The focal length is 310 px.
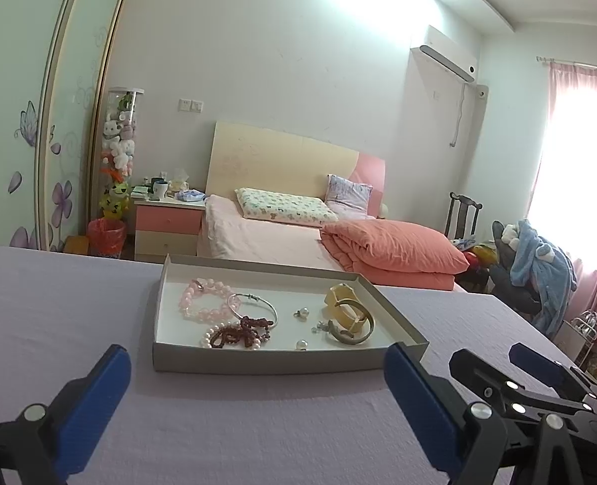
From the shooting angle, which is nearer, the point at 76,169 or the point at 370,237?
the point at 370,237

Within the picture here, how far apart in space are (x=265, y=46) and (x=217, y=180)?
1.11 metres

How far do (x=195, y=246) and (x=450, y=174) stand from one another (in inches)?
105.11

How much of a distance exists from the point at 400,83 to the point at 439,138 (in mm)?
707

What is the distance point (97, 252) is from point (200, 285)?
5.300 feet

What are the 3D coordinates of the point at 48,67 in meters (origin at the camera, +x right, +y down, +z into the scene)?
(-1.069, -0.824, 0.861)

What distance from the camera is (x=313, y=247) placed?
5.537ft

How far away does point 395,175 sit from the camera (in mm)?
2739

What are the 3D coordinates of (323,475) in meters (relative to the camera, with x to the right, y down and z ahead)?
(0.026, 0.179, 0.189)

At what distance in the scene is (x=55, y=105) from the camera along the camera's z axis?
3.387 feet

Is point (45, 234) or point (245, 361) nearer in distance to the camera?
point (245, 361)

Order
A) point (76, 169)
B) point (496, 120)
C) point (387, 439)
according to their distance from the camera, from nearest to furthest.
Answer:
1. point (387, 439)
2. point (76, 169)
3. point (496, 120)

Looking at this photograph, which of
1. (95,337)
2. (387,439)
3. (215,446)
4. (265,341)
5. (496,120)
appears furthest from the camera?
(496,120)

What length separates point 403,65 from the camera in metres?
2.40

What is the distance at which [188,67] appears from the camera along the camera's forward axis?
185.6 centimetres

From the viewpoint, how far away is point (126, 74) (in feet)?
5.58

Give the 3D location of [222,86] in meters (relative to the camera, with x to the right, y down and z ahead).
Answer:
(-0.516, -1.147, 1.990)

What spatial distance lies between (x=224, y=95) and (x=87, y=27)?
43.97 inches

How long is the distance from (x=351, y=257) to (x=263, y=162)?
1.10m

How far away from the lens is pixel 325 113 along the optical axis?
2.33 meters

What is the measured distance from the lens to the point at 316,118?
7.603ft

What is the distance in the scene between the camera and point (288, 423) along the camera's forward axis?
23.6cm

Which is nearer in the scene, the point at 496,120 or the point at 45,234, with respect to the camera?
the point at 45,234
